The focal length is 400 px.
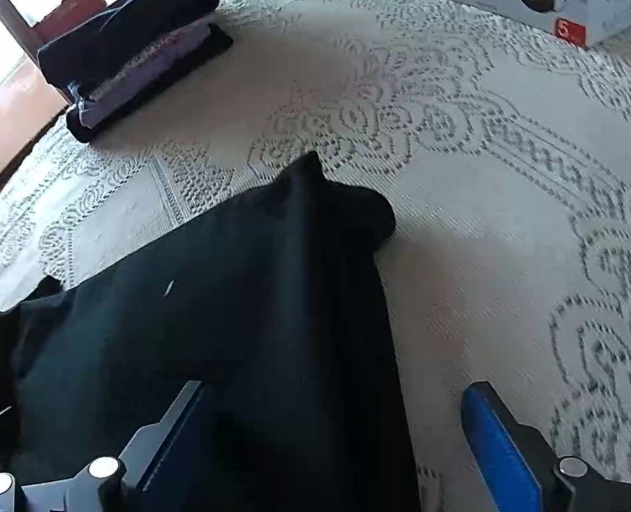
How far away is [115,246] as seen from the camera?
8.54 inches

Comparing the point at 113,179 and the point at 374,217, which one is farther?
the point at 113,179

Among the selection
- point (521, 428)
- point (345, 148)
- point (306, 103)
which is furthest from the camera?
point (306, 103)

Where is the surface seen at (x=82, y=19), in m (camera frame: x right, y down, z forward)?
(-0.874, -0.890, 1.087)

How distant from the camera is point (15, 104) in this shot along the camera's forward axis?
102.57 inches

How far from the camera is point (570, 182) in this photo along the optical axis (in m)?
0.130

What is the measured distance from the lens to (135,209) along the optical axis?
0.751 feet

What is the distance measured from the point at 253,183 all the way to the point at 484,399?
0.485 feet

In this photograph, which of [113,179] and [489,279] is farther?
[113,179]

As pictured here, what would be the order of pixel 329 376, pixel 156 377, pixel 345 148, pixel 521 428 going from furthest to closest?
pixel 345 148
pixel 156 377
pixel 329 376
pixel 521 428

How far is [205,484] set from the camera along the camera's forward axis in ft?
0.338

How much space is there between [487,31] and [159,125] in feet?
0.815

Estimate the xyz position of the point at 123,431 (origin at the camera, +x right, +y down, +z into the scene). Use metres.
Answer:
(-0.073, 0.064, 0.125)

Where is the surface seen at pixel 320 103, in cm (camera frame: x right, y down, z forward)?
(0.2, -8.8, 21.6)

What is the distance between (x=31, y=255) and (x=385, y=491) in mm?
316

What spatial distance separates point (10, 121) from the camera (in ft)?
8.726

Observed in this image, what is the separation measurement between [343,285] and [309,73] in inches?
6.83

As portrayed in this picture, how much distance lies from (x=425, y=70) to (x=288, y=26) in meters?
0.172

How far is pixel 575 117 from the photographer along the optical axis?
5.71 inches

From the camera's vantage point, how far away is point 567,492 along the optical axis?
0.056 m

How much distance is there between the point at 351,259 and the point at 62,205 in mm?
279

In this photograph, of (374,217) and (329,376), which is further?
(374,217)

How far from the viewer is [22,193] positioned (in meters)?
0.367
